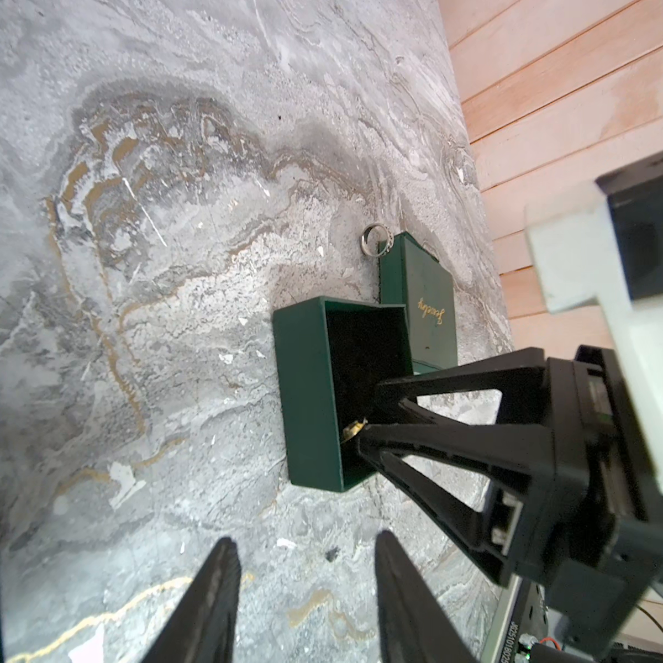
1. How far must the end effector move forward until its tips are level with the small green box at (414, 279)? Tell me briefly.
18.9cm ahead.
2. With depth held fixed, what translation aligns the gripper with the small green box at (414, 279)? Answer in a sentence.
Move 7.5cm to the right and 0.4cm up to align with the small green box at (414, 279).
